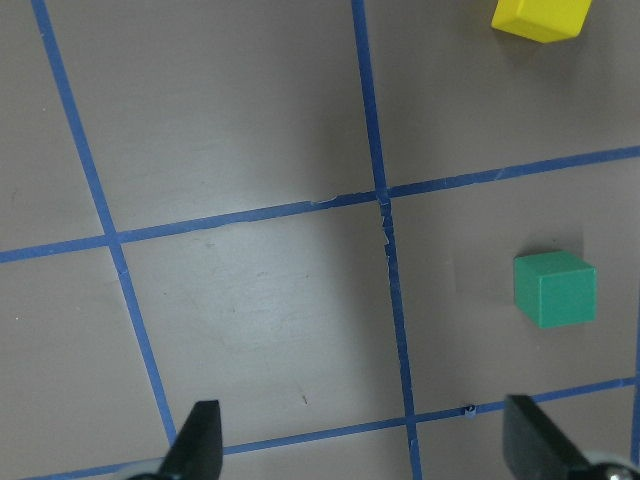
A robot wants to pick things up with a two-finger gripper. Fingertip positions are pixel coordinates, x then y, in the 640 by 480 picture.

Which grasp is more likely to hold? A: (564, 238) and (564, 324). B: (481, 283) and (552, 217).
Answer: A

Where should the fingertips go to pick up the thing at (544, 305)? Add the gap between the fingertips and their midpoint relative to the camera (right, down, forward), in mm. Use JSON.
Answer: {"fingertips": [[511, 314], [584, 251]], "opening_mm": 84, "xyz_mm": [202, 38, 415]}

